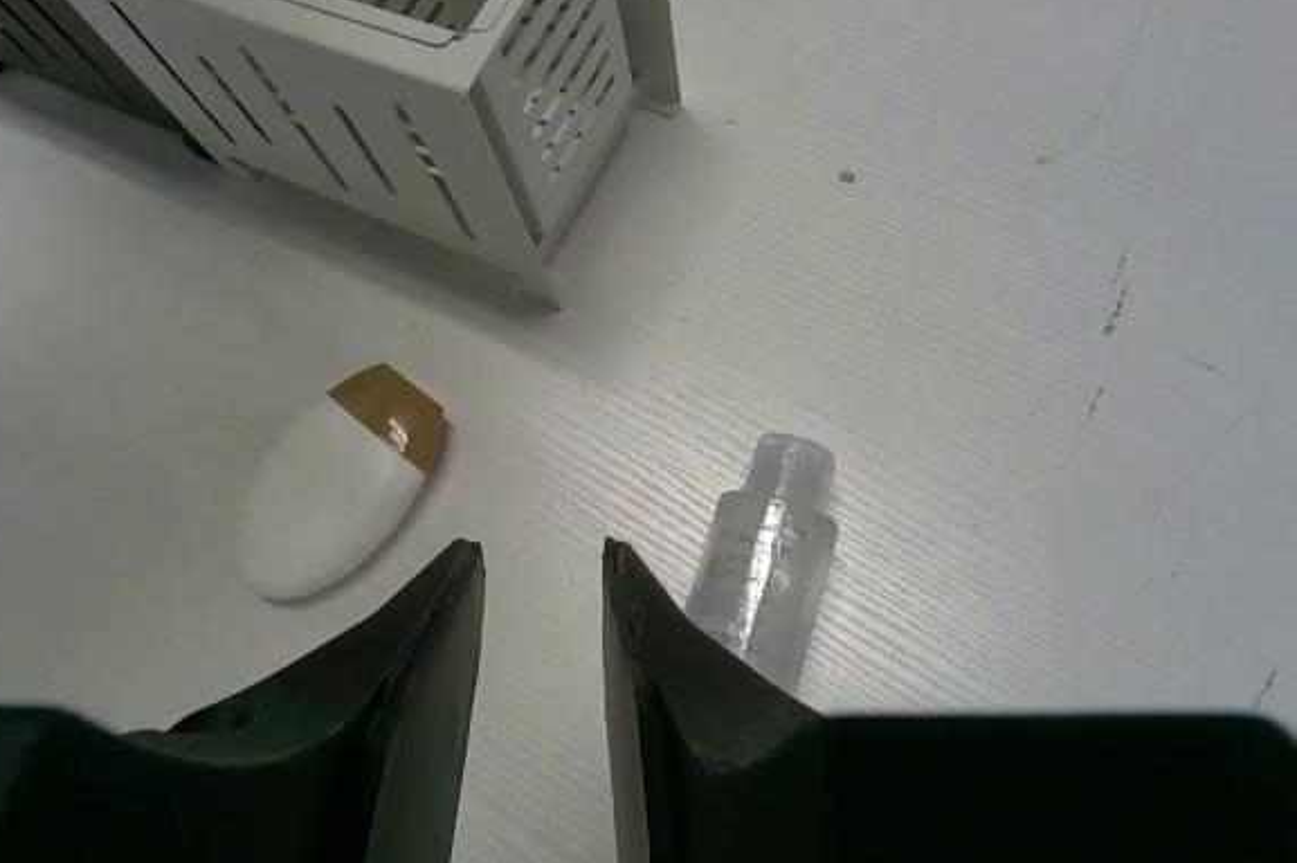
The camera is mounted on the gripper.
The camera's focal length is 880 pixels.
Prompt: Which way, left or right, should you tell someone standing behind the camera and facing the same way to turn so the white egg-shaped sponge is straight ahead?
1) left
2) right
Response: 1) left

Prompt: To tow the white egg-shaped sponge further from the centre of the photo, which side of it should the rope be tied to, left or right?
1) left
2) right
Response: 1) left

